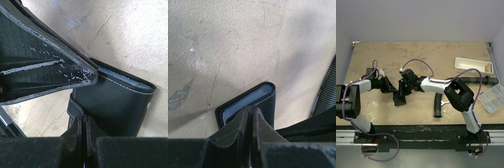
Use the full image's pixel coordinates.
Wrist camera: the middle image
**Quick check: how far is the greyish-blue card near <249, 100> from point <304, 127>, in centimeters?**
It comes to 6.4 cm.

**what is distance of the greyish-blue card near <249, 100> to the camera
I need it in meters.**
Looks like 0.165 m.

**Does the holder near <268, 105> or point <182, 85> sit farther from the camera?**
the holder near <268, 105>

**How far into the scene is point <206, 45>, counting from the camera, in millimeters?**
117 mm or so.

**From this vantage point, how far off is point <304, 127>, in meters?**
It's 0.151 m away.

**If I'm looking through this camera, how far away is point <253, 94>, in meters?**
0.171 m from the camera.

